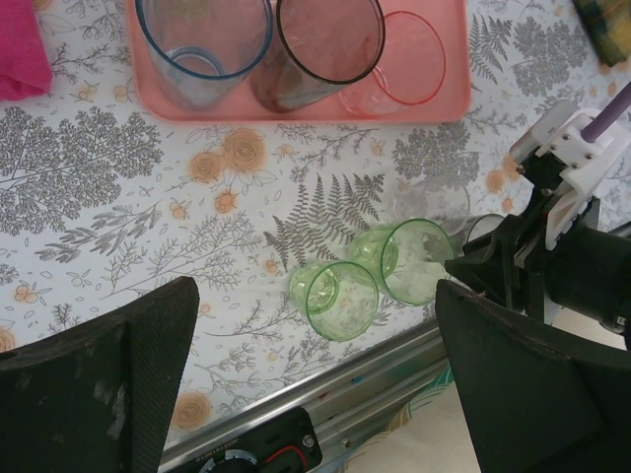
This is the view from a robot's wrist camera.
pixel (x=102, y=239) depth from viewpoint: 34.9 centimeters
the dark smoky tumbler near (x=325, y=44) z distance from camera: 32.7 centimeters
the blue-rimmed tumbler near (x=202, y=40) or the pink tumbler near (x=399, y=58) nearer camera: The blue-rimmed tumbler
